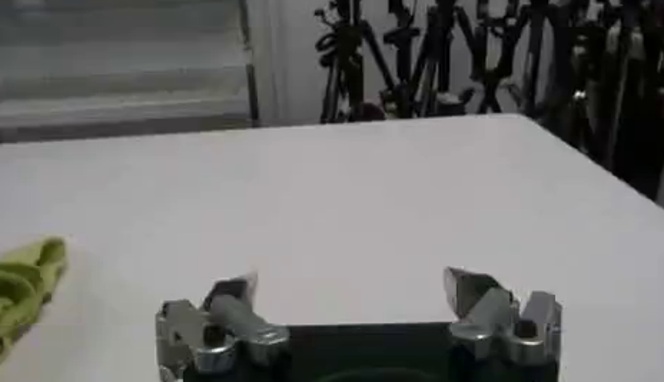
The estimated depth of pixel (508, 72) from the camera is 145.2 centimetres.
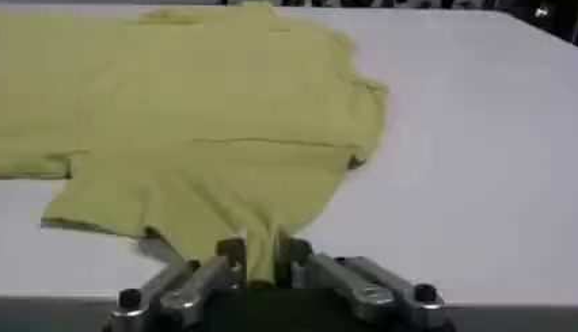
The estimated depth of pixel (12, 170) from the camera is 27.6 centimetres.
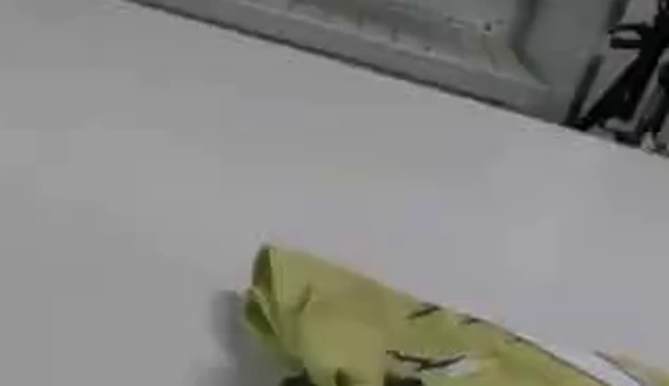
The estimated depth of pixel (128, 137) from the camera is 37.2 centimetres.
